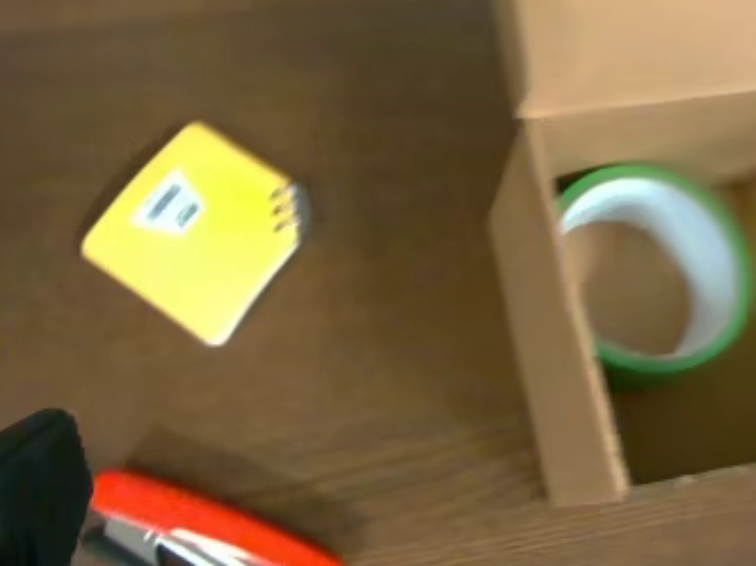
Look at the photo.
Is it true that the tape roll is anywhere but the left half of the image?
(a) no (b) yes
b
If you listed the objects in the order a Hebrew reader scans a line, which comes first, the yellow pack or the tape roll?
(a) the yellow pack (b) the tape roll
b
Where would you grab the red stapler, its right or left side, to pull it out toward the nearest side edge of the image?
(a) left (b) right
a
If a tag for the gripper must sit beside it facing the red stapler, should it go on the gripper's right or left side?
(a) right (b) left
b
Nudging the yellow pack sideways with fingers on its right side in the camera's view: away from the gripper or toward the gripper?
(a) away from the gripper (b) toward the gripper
a
